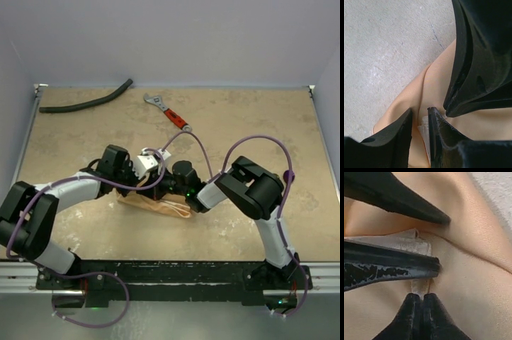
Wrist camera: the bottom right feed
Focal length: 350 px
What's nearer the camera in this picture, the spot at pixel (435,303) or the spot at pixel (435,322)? The spot at pixel (435,322)
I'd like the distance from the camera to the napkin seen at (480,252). 5.4 inches
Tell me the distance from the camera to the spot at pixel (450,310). 5.6 inches
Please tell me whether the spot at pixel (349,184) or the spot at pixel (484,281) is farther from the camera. The spot at pixel (484,281)
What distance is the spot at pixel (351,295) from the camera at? 6.6 inches
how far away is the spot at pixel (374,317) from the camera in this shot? 6.4 inches
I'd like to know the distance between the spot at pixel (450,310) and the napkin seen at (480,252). 1.1 inches
